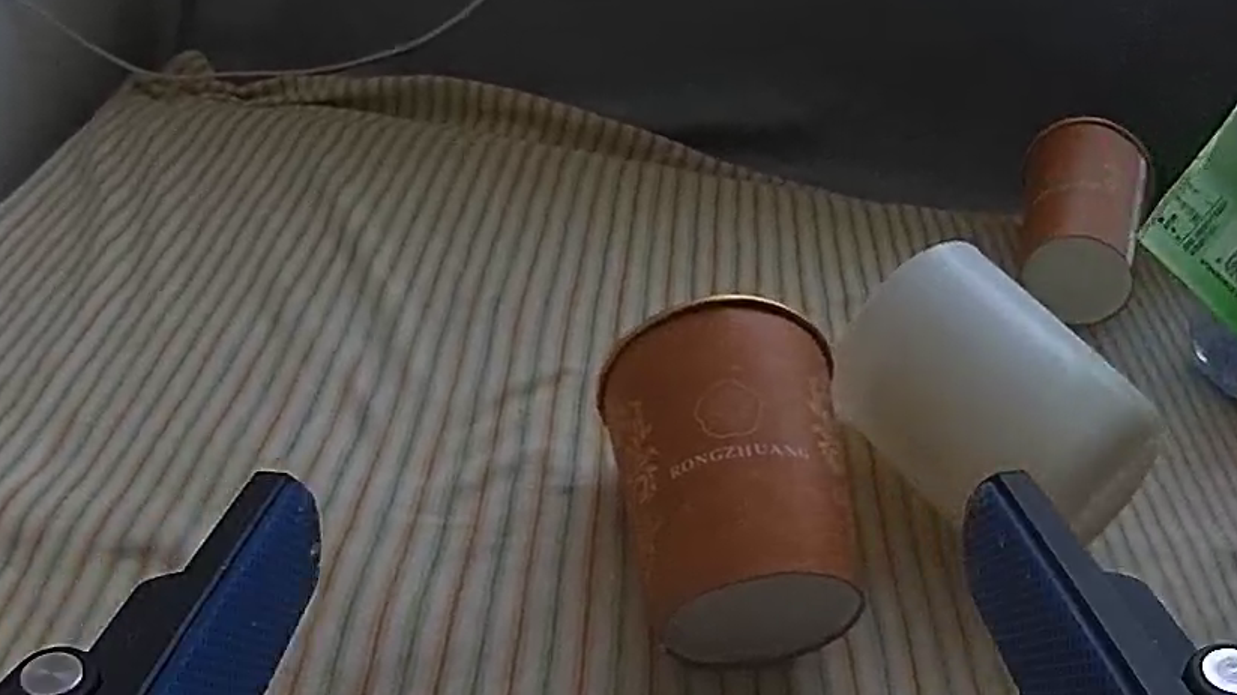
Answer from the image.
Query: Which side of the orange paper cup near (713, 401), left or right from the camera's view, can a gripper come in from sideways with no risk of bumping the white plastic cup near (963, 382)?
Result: left
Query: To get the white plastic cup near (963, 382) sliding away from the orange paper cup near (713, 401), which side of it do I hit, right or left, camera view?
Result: left
